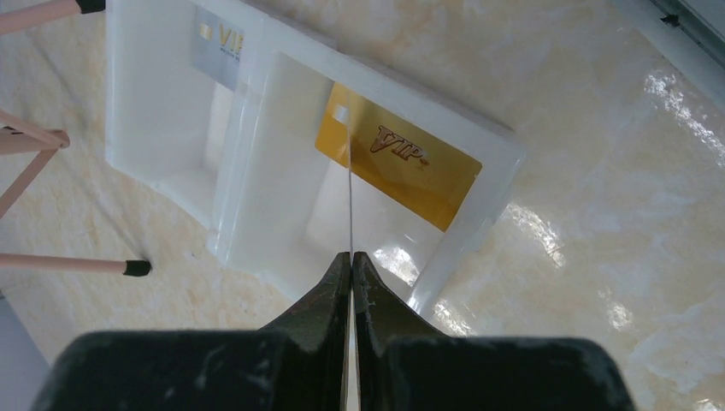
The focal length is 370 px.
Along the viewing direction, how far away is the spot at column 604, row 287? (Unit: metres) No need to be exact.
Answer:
0.19
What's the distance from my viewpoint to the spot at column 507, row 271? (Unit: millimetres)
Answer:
217
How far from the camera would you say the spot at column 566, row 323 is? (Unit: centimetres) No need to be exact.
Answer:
21
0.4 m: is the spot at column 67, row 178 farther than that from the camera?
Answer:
yes
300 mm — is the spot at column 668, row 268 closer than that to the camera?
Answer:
yes
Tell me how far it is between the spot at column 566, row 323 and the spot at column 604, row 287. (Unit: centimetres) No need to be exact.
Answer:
3
